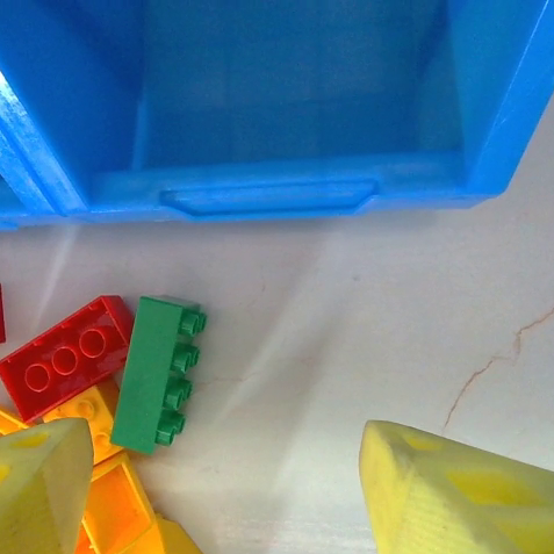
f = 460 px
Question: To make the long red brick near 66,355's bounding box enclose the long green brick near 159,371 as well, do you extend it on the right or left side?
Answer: Right.

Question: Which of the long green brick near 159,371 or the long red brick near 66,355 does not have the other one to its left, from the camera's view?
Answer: The long red brick.

